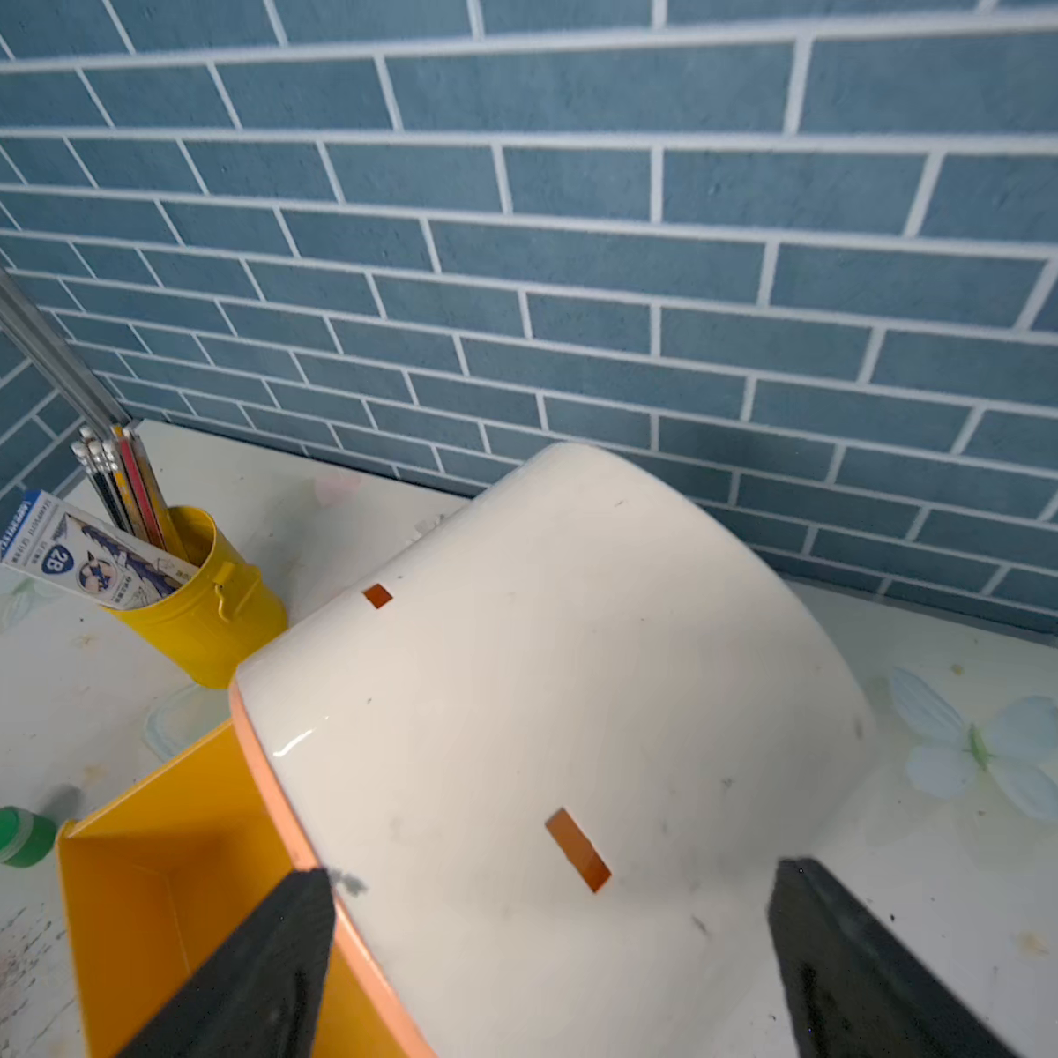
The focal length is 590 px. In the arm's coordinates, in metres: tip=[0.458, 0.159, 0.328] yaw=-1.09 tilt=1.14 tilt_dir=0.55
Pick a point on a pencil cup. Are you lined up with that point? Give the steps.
Pencil cup: pixel (219, 619)
Where the gripper would land if lowered straight down: (582, 961)
Gap right in the picture ≈ -0.280 m
Gap up in the picture ≈ 0.220 m
Picture right, in the arm's axes = (cos(yaw), sin(yaw)) = (cos(-1.09), sin(-1.09)) = (0.462, -0.887)
Picture up, in the arm's axes = (-sin(yaw), cos(yaw)) = (0.887, 0.462)
Move = gap right × picture right + gap up × picture up = -0.280 × (0.462, -0.887) + 0.220 × (0.887, 0.462) = (0.066, 0.350) m
Target = tip + move = (0.458, 0.159) + (0.066, 0.350) = (0.524, 0.509) m
Distance to move = √(0.066² + 0.350²) = 0.356 m
Lined up (within 0.02 m)? 0.356 ≥ 0.02, so no
